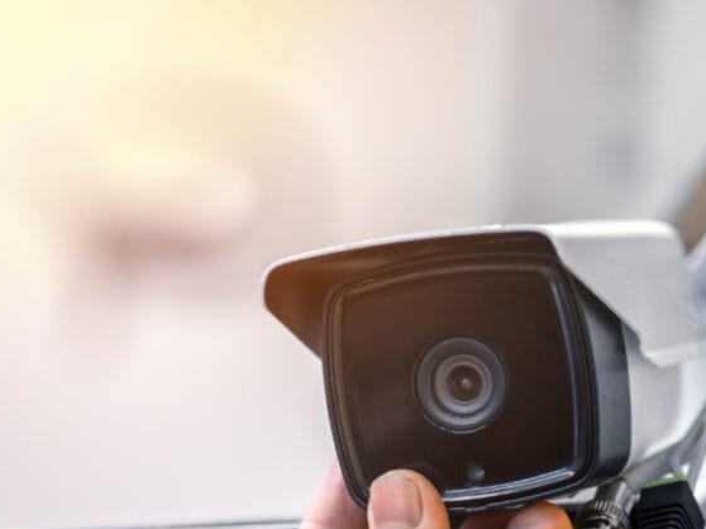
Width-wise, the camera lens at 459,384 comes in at 0.026 m.
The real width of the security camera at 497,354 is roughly 0.081 m.
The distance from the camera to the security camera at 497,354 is 0.427 m.
